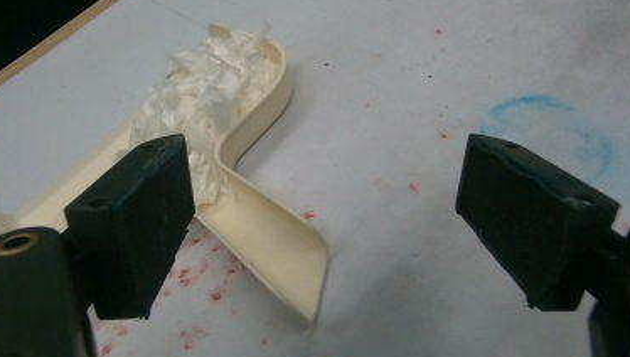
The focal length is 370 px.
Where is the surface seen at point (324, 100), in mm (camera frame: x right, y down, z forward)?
(5, -42, 196)

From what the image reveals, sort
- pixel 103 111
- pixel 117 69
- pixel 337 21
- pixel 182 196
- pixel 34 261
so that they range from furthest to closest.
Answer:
pixel 117 69
pixel 103 111
pixel 337 21
pixel 182 196
pixel 34 261

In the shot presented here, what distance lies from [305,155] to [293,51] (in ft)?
0.281

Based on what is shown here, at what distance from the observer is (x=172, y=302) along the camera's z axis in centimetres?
15.5

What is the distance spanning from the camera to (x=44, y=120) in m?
0.273

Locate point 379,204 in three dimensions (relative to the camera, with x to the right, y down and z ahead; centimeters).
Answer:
(2.7, 1.1, 15.3)

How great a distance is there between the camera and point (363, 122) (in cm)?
18.0

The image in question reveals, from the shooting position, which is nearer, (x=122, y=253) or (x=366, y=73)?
(x=122, y=253)

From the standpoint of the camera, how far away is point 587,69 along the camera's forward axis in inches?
6.30

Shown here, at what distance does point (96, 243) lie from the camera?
6.9 cm

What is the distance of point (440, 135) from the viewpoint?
163 millimetres

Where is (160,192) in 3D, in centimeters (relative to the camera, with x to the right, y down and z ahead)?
(-3.6, 0.3, 8.5)

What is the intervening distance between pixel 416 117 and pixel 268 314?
10.9 cm

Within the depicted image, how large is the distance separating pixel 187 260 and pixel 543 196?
0.141 meters

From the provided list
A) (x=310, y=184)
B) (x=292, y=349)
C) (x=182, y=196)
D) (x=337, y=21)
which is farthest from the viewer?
(x=337, y=21)

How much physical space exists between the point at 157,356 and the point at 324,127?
12.6 centimetres

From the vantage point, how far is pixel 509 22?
0.189m

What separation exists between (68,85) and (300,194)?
0.247m

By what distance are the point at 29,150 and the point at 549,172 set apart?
31.1 cm

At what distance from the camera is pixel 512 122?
0.156m

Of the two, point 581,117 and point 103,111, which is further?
point 103,111

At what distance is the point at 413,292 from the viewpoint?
130mm
